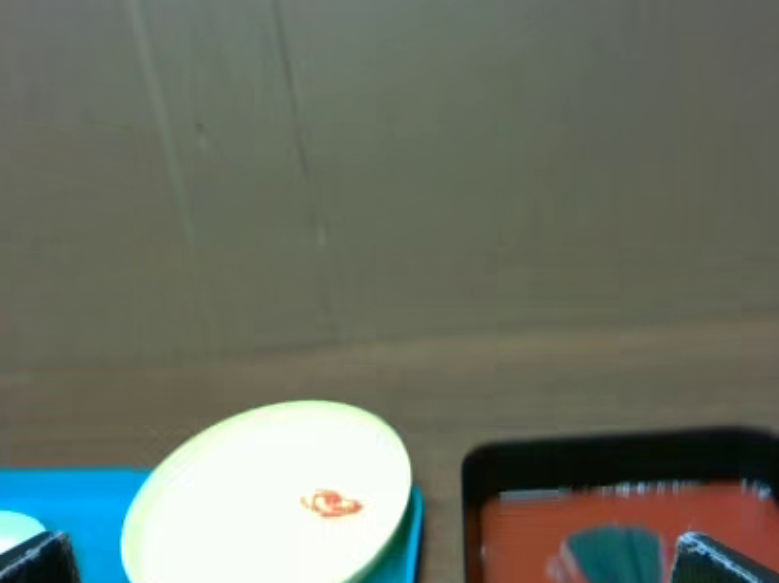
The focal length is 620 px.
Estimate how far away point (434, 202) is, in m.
0.595
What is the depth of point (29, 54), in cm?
60.2
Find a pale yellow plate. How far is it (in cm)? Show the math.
Pixel: (265, 515)
Opposite edges: (131, 582), (403, 446)
Size in the image = sqrt((403 - 131)^2 + (582 - 446)^2) = 304 px
Physical size: about 18.4 cm
Distance from the camera = focal length * physical size / size in the image = 620 * 18.4 / 304 = 37.5 cm
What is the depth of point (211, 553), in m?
0.383
